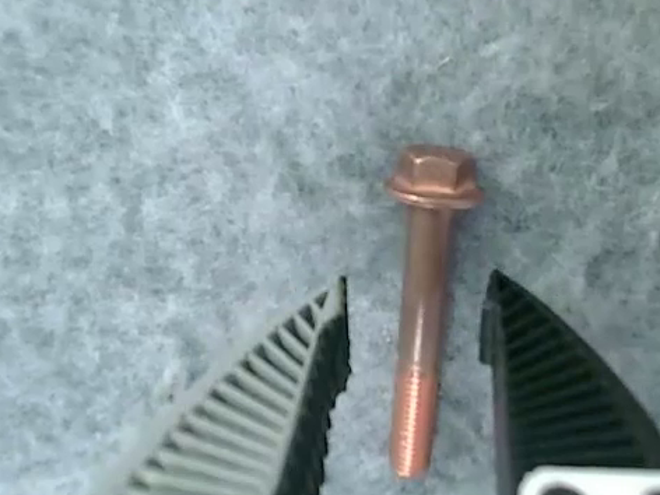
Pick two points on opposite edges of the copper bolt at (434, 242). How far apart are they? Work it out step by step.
True size ≈ 6.0 cm
Endpoints: (433, 147), (436, 419)
Apparent size = √((436 − 433)² + (419 − 147)²) = 272 px
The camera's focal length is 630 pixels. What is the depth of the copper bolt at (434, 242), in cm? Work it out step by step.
Distance from the camera = focal length × true size ÷ apparent size = 630 × 6.0 ÷ 272 = 13.9 cm
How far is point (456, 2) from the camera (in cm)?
12.3
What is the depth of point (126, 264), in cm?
13.2
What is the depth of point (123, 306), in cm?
13.4
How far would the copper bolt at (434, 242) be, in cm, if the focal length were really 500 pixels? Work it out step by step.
Distance from the camera = focal length × true size ÷ apparent size = 500 × 6.0 ÷ 272 = 11.0 cm
